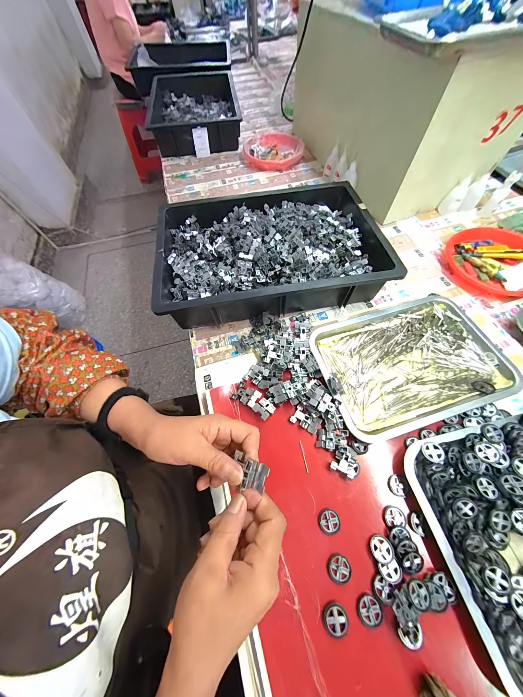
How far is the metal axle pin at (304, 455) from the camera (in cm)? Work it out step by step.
Endpoints: (299, 440), (308, 473)
Actual size: about 5.2 cm
Size in pixels = sqrt((308 - 299)^2 + (473 - 440)^2) = 34 px
Focal length: about 220 px
Distance from the camera = focal length * actual size / size in pixels = 220 * 5.2 / 34 = 33.6 cm
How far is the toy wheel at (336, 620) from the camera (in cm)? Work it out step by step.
Endpoints: (335, 602), (335, 639)
Actual size: about 4.1 cm
Size in pixels = 639 - 602 = 37 px
Distance from the camera = focal length * actual size / size in pixels = 220 * 4.1 / 37 = 24.4 cm
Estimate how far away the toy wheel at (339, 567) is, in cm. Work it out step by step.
Endpoints: (339, 553), (339, 584)
Actual size: about 3.8 cm
Size in pixels = 584 - 553 = 31 px
Distance from the camera = focal length * actual size / size in pixels = 220 * 3.8 / 31 = 27.0 cm
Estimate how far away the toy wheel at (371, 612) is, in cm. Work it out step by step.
Endpoints: (369, 593), (369, 628)
Actual size: about 4.0 cm
Size in pixels = 628 - 593 = 35 px
Distance from the camera = focal length * actual size / size in pixels = 220 * 4.0 / 35 = 25.1 cm
